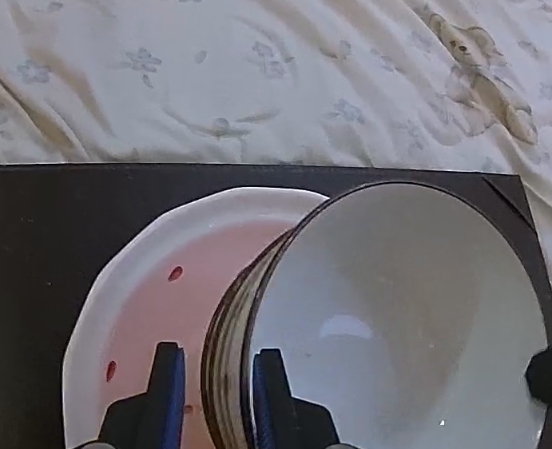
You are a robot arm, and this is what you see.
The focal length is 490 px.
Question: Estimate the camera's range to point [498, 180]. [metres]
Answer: 0.372 m

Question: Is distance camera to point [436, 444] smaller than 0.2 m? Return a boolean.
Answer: true

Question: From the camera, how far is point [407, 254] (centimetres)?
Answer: 15.7 cm

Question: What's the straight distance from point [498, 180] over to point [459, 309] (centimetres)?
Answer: 25.0 cm

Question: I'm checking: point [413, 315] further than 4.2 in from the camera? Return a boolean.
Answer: true

